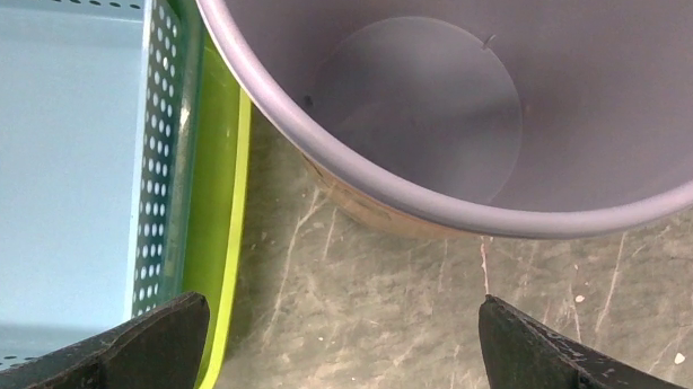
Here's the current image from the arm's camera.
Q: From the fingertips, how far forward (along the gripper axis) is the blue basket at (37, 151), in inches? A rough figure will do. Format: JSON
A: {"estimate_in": 8}
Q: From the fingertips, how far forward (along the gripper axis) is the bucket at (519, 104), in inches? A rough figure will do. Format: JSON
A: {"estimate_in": 12}
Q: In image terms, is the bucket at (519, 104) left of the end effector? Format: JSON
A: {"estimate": false}
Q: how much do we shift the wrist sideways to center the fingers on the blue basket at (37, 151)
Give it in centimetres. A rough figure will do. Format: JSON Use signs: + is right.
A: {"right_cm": -25}
